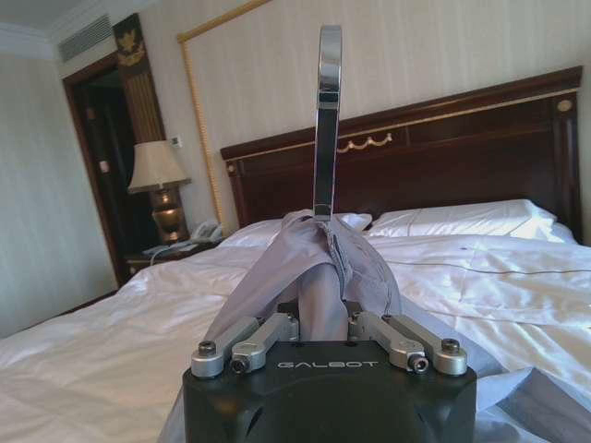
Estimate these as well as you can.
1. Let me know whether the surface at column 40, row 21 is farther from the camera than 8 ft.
yes
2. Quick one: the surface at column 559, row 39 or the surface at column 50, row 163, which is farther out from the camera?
the surface at column 50, row 163
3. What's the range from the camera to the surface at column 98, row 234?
about 11.6 ft
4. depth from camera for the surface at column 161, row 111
about 9.1 ft
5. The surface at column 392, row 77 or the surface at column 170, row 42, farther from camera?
the surface at column 170, row 42
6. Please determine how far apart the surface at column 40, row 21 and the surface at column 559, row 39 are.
about 12.1 ft
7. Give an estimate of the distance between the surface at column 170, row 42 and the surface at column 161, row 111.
about 1.6 ft
